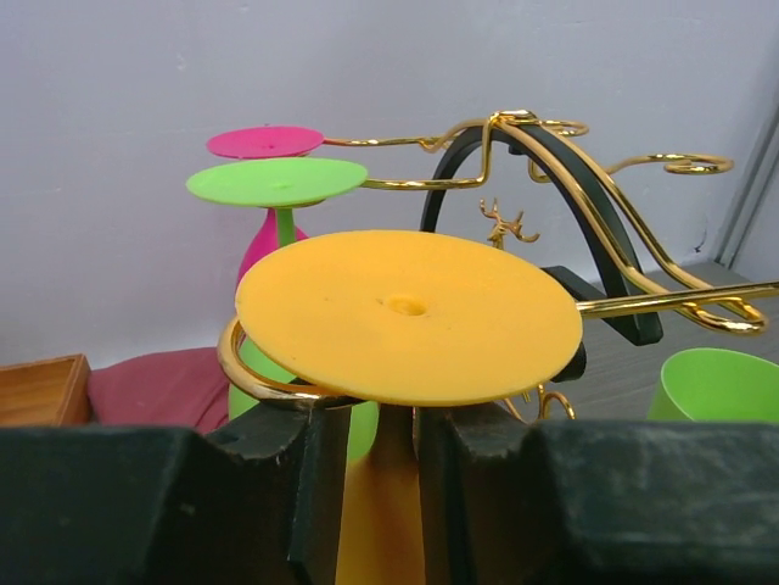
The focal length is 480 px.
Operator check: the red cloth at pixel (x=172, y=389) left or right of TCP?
left
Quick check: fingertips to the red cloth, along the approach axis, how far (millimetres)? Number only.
130
